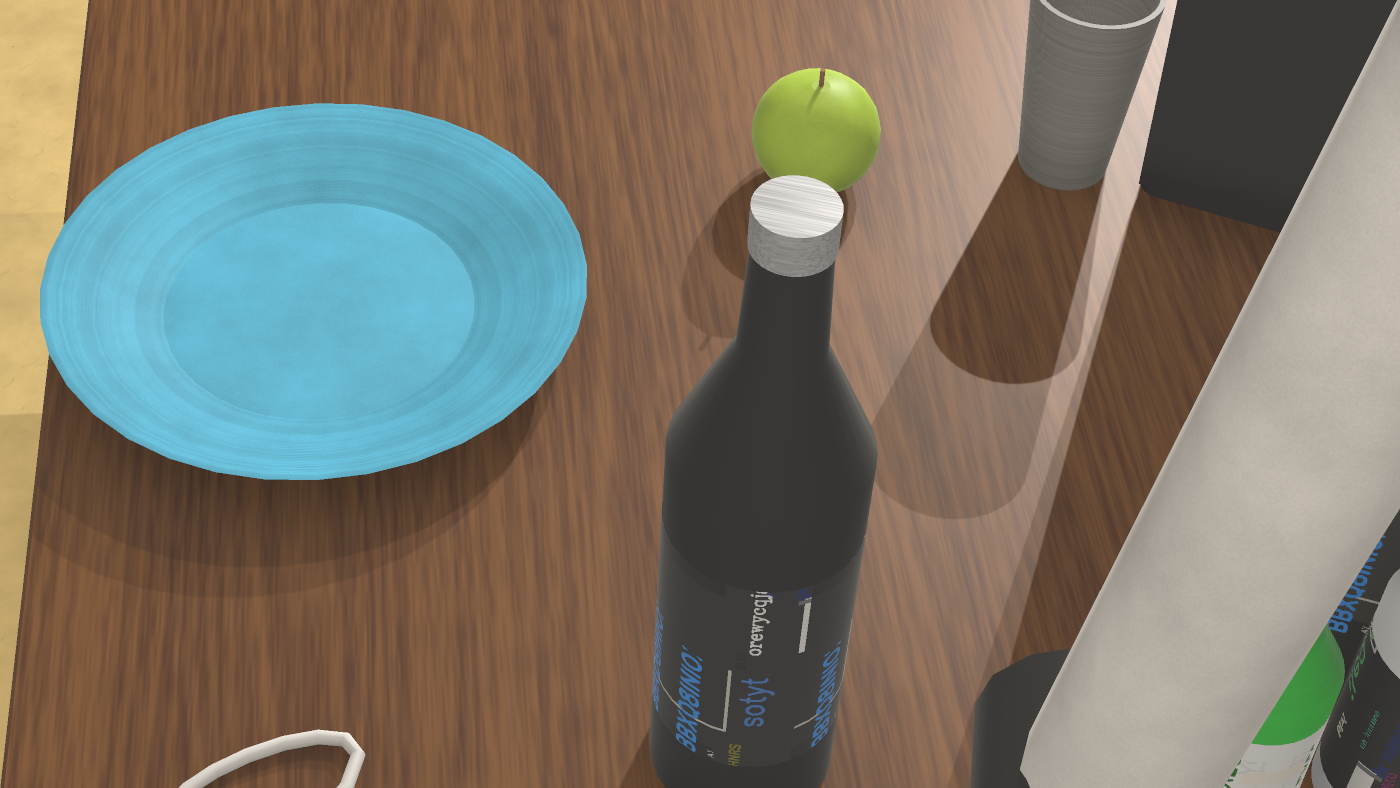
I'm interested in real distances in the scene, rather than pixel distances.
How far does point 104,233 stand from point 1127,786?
63.3 cm

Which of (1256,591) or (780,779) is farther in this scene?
(780,779)

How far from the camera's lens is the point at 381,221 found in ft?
3.79

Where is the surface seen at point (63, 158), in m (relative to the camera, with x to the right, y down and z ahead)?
(-0.680, -0.252, 2.448)

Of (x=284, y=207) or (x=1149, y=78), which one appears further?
(x=1149, y=78)

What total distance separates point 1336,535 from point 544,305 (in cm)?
56.6

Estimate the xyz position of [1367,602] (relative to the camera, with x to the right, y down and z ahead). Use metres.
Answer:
(0.273, 0.085, 0.936)

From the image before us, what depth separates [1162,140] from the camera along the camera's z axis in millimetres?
1161

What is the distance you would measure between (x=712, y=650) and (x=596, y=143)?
1.414 ft

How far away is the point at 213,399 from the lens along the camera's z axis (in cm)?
106.6

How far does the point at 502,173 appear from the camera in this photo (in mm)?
1161

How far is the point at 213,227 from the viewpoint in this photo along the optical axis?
1.15m

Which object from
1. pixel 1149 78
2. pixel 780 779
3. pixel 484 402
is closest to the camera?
pixel 780 779

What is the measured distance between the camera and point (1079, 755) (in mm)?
696

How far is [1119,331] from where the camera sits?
113.3 cm

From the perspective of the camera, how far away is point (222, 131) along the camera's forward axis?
1170 mm

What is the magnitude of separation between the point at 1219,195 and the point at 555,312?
1.159 ft
